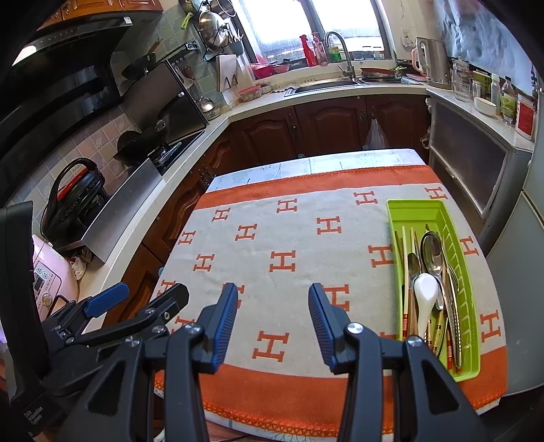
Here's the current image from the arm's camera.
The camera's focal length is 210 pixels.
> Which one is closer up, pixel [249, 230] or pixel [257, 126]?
pixel [249, 230]
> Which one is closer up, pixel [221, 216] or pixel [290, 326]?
pixel [290, 326]
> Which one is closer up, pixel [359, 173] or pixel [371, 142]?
pixel [359, 173]
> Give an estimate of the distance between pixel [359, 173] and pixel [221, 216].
roughly 358 mm
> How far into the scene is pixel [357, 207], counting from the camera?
roughly 389 mm
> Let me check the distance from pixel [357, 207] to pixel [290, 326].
roughly 259 mm
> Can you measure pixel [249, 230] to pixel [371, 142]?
roughly 862 mm
